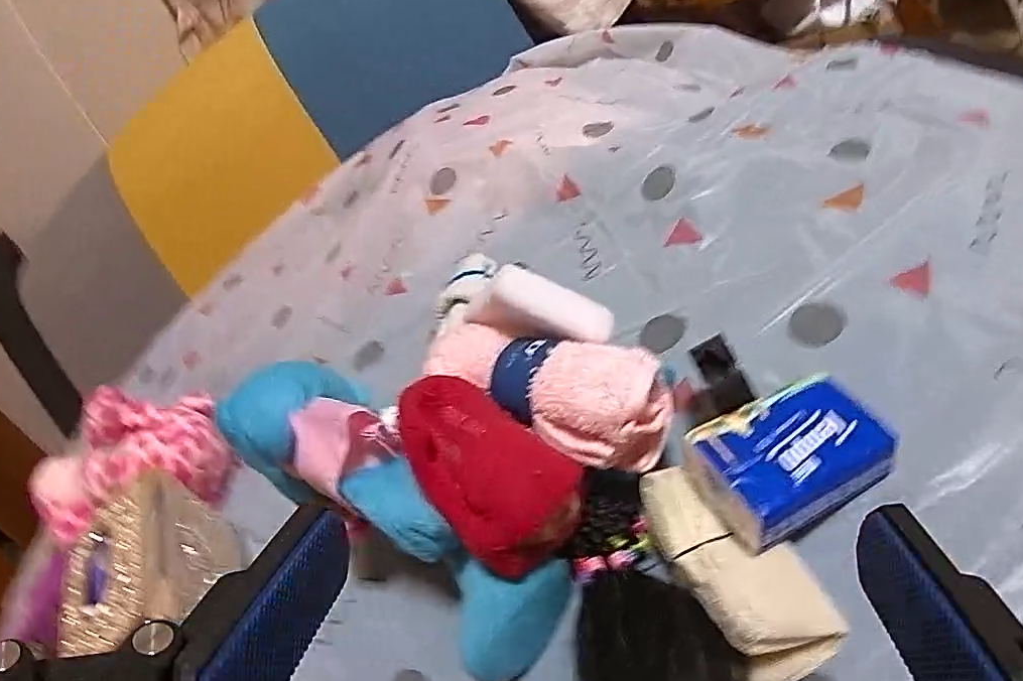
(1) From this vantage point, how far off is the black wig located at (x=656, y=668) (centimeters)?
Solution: about 18.5 centimeters
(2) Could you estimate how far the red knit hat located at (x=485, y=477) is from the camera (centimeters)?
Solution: about 23.0 centimeters
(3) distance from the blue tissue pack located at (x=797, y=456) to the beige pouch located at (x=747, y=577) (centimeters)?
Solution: about 4.9 centimeters
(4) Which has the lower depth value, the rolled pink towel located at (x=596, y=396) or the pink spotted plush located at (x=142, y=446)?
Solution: the rolled pink towel
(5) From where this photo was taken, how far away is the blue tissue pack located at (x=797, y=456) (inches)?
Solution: about 8.7 inches
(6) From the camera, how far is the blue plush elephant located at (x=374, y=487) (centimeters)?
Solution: about 23.4 centimeters
